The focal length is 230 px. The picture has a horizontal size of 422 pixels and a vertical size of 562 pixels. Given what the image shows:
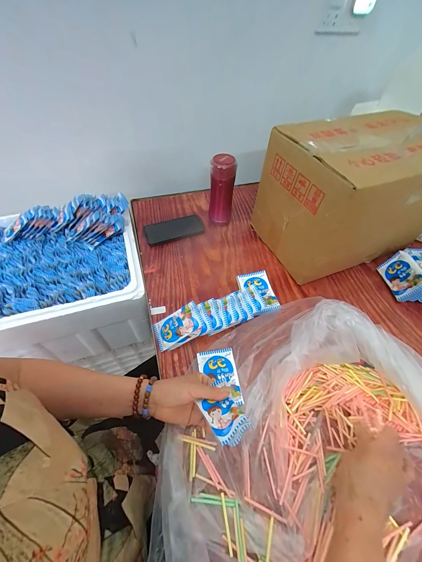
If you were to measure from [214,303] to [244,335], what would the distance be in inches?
3.55

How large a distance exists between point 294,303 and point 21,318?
558 millimetres

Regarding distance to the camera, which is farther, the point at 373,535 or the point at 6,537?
the point at 373,535

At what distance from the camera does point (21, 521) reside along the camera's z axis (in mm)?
172

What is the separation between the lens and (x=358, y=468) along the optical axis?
0.975ft

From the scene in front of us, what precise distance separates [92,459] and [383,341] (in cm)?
49.0

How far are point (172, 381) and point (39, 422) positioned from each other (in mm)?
189

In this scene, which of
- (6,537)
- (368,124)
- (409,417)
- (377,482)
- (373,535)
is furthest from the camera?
(368,124)

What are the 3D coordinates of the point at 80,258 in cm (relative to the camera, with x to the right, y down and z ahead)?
(-35.8, -6.3, 63.3)

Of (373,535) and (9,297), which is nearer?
(373,535)

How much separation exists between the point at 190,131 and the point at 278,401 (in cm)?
74.6

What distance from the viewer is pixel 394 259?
57.1cm

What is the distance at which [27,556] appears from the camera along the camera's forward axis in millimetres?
159

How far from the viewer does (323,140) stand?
0.460 metres

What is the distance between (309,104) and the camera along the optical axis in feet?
3.146

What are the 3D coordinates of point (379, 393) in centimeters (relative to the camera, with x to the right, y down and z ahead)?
(29.6, 19.7, 40.6)

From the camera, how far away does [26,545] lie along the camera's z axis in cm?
16.3

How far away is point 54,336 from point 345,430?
0.615m

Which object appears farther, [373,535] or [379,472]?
[379,472]

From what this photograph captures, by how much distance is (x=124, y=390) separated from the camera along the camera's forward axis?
0.355 meters

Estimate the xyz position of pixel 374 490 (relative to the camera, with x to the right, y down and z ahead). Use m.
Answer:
(0.197, 0.253, 0.279)

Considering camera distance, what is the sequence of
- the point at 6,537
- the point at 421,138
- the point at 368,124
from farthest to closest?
the point at 368,124 > the point at 421,138 > the point at 6,537

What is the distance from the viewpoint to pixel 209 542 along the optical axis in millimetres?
306
